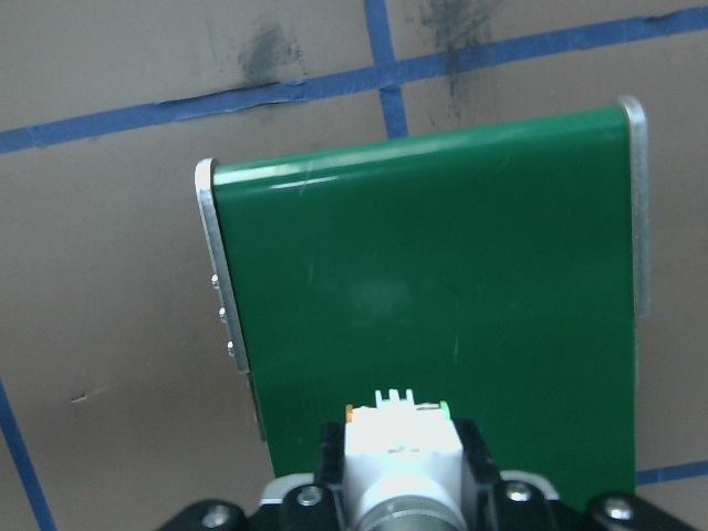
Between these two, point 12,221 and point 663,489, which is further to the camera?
point 663,489

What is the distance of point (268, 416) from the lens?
8.12 inches

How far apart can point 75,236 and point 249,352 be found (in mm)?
128

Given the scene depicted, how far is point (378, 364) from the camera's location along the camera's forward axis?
0.20 metres

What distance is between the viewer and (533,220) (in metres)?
0.19

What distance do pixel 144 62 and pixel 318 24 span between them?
8.4 cm

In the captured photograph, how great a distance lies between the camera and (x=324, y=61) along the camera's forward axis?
241 mm

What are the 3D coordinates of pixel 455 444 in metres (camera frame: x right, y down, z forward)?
(0.025, 0.047, 0.134)

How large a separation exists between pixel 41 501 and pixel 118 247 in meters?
0.17

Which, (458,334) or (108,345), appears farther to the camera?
(108,345)

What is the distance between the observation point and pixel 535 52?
24.0 cm

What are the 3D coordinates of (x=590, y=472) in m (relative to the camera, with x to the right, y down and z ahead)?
(0.095, 0.087, 0.212)

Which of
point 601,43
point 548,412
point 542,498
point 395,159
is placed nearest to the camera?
point 542,498

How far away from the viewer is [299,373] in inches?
7.94

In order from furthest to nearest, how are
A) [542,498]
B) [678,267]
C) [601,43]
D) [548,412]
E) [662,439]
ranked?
[662,439] → [678,267] → [601,43] → [548,412] → [542,498]

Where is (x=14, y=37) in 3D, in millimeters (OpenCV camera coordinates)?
(-162, -106, 238)

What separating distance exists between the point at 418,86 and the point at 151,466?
0.25 m

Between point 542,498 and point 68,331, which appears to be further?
point 68,331

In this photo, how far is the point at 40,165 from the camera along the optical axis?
252 mm

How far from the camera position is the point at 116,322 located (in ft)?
0.89

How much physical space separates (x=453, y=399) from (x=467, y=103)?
0.14 m

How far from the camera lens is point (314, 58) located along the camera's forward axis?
24.1cm

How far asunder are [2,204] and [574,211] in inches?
10.54
